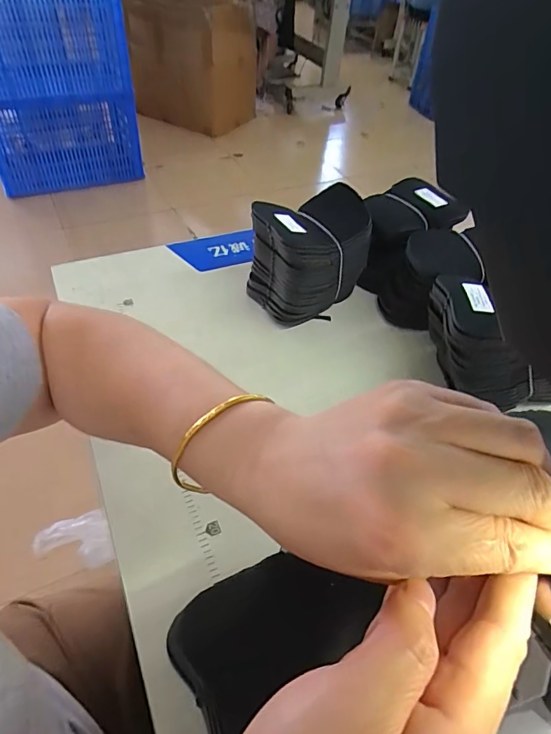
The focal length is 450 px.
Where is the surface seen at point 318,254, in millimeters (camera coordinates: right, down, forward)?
(45, -118, 475)

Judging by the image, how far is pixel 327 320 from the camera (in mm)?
536

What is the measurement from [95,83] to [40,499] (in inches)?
71.75

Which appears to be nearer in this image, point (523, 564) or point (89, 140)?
point (523, 564)

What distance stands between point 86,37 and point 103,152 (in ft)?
1.620

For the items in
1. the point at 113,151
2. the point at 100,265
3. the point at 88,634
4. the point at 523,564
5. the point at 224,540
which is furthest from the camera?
the point at 113,151

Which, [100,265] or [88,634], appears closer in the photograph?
[88,634]

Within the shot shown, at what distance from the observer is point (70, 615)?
1.418 ft

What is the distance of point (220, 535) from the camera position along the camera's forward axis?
35.9 cm

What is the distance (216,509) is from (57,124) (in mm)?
2216

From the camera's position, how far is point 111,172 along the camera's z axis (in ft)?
7.713

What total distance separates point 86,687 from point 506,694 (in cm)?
37.6

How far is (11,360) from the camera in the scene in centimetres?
25.7

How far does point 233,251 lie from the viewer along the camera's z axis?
0.624 metres

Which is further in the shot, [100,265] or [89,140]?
[89,140]

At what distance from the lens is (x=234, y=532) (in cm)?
35.9

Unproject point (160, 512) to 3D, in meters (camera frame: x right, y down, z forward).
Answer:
(-0.096, 0.120, 0.374)

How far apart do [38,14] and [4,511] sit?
1726 mm

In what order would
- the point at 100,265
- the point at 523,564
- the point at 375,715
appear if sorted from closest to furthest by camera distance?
1. the point at 375,715
2. the point at 523,564
3. the point at 100,265

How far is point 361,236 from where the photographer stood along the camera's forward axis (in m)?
0.492

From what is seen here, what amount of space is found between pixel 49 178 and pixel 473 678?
91.03 inches

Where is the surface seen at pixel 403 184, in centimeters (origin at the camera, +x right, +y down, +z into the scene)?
(16.1, -23.1, 57.0)

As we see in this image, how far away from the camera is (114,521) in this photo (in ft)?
1.218
